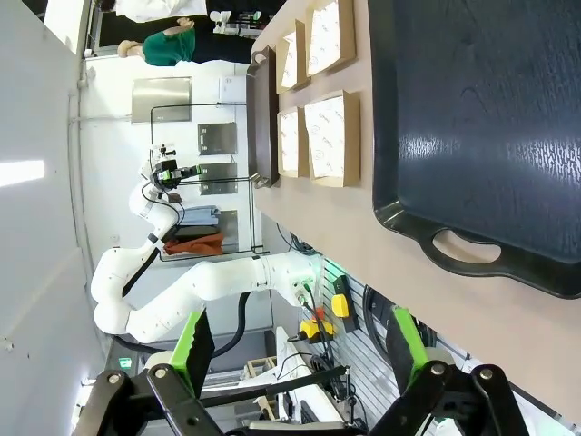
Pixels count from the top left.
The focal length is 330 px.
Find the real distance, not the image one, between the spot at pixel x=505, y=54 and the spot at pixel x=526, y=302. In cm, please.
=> 21.0
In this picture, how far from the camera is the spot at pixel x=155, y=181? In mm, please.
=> 926
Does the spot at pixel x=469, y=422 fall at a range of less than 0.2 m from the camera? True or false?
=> True
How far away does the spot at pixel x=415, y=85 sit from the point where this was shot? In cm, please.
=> 33.0
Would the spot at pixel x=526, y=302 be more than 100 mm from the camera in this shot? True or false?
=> True
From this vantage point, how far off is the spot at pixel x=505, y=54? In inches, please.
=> 8.3
